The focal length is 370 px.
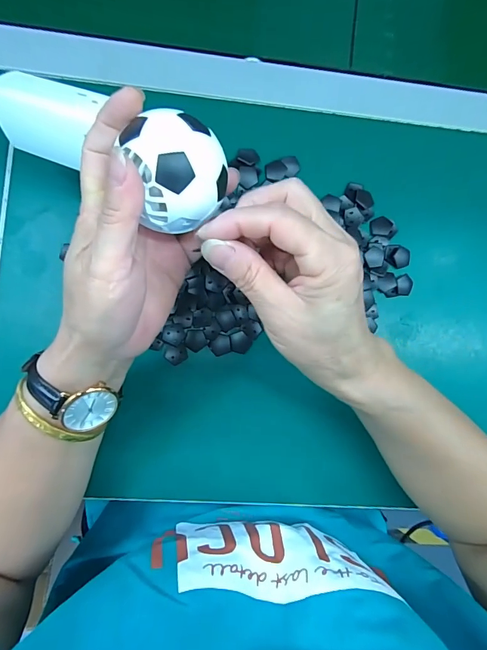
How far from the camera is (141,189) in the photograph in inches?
7.16

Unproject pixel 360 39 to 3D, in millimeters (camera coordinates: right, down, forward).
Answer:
(110, -270, 348)

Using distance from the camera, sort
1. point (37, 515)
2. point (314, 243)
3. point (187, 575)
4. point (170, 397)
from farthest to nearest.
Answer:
point (170, 397), point (37, 515), point (187, 575), point (314, 243)

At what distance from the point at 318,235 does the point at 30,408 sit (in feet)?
0.63

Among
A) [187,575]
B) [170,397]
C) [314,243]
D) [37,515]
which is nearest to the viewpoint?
[314,243]

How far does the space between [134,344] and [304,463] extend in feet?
0.60

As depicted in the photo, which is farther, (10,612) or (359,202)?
(359,202)

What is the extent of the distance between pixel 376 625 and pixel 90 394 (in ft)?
0.66

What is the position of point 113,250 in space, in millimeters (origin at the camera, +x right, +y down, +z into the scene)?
(-65, -37, 183)

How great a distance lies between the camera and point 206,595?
0.20 meters

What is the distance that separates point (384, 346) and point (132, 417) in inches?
7.76

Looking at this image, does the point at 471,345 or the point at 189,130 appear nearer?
the point at 189,130

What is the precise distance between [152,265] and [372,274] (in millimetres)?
196

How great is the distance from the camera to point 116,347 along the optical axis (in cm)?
21.2

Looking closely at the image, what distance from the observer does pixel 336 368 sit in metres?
0.20

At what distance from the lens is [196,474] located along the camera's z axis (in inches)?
12.25

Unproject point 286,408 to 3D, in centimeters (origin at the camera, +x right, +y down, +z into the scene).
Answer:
(3.7, 7.2, 31.7)

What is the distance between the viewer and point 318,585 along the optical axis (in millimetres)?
216

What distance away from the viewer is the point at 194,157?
185mm

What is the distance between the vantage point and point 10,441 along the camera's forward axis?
0.734 feet

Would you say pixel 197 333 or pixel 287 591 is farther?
pixel 197 333

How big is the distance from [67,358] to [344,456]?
22.6 centimetres

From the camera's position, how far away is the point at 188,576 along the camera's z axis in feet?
0.68
